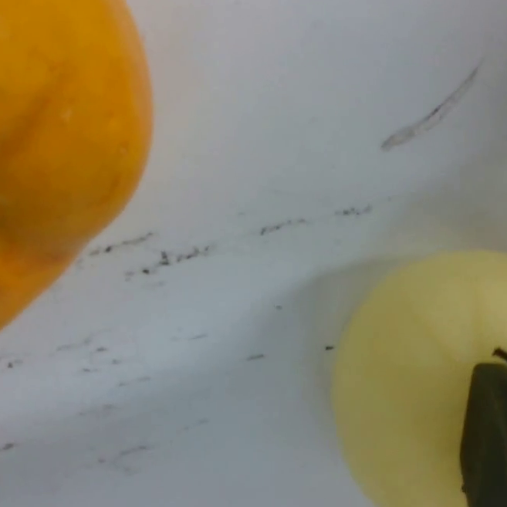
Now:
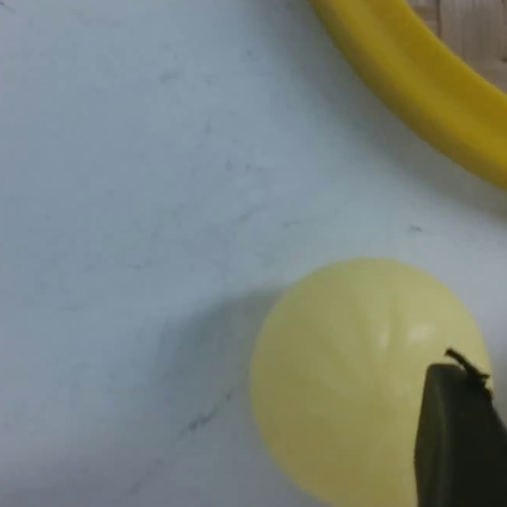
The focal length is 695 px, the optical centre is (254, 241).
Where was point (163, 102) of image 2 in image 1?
out of view
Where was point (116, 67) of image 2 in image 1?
out of view
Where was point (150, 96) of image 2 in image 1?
out of view
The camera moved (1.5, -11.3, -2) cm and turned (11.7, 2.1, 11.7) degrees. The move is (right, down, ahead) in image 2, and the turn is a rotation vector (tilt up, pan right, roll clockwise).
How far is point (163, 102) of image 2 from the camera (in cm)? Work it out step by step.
Match in image 1: out of view, so can't triangulate
Estimated depth ≈ 18.4 cm
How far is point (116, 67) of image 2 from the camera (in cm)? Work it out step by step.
Match in image 1: out of view, so can't triangulate
Estimated depth ≈ 18.4 cm
